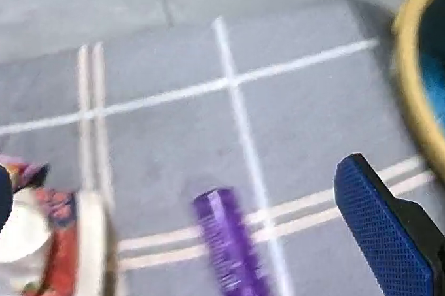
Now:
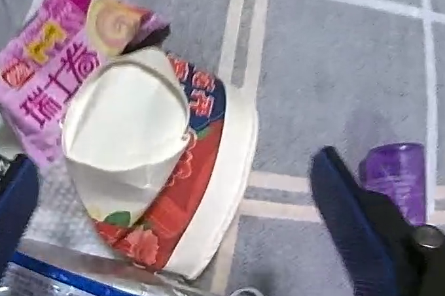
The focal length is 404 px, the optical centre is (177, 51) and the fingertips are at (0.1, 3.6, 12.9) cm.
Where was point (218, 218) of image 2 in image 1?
[94, 276]
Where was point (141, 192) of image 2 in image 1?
[32, 269]
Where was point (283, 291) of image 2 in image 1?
out of view
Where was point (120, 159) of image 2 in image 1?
[14, 254]
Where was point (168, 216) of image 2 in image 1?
[60, 281]
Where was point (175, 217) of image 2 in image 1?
[65, 281]
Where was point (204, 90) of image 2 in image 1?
[63, 202]
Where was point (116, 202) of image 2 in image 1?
[24, 278]
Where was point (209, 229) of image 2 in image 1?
[90, 283]
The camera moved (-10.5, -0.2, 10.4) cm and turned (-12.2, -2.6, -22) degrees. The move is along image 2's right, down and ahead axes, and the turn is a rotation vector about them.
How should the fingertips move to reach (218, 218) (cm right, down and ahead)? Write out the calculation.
Match in image 1: (94, 276)
Lens distortion: too large to triangulate
Depth ≈ 16.1 cm
Right of the camera ≈ 1.8 cm
Down from the camera ≈ 7.1 cm
Offset = (right, down, depth) - fingertips = (1.8, 7.1, 16.1) - (0.1, 3.6, 12.9) = (1.7, 3.5, 3.2) cm
Between the fingers? no
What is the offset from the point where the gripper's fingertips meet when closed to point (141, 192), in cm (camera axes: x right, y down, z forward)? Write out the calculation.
Match in image 1: (32, 269)
Lens distortion: too large to triangulate
Depth ≈ 14.1 cm
Right of the camera ≈ -1.3 cm
Down from the camera ≈ 5.2 cm
Offset = (right, down, depth) - fingertips = (-1.3, 5.2, 14.1) - (0.1, 3.6, 12.9) = (-1.4, 1.6, 1.2) cm
Between the fingers? maybe
